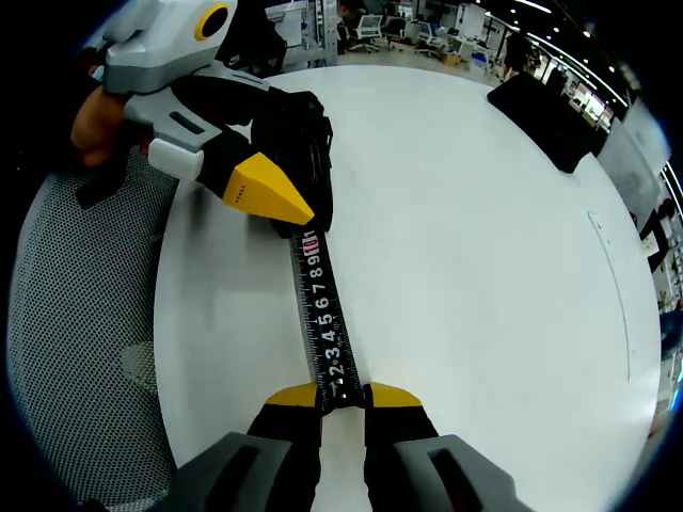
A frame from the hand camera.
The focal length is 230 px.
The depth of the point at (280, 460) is 4.4 centimetres.
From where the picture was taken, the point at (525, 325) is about 13.7 centimetres away.
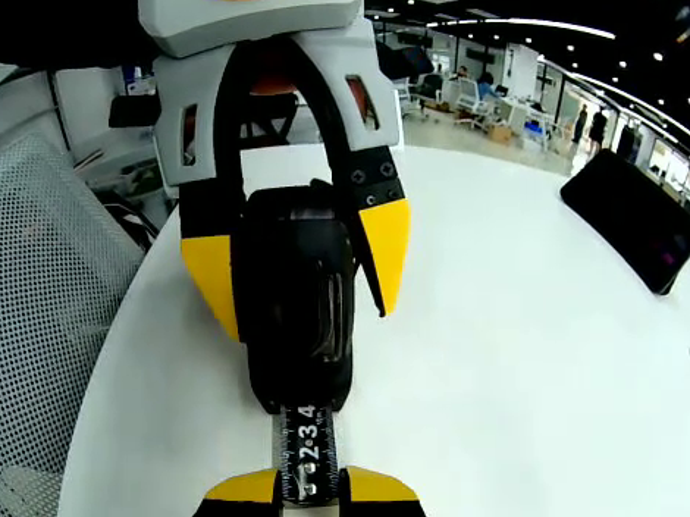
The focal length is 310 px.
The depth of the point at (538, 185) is 42.0 centimetres.
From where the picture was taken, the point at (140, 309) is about 18.2 centimetres away.
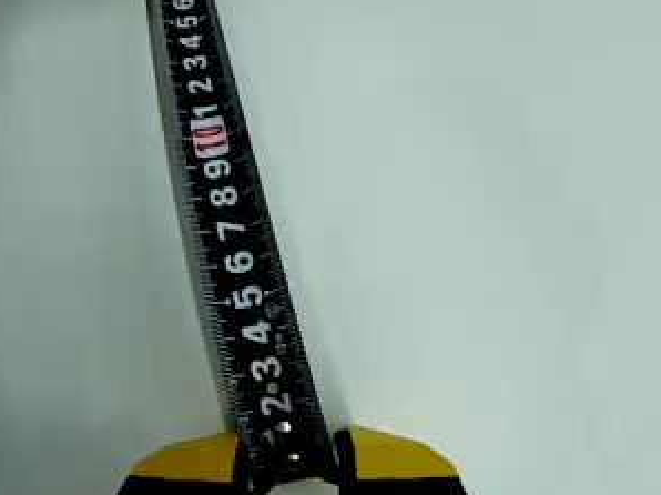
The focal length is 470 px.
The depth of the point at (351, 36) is 16.3 centimetres.
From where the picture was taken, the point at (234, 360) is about 11.6 centimetres away.
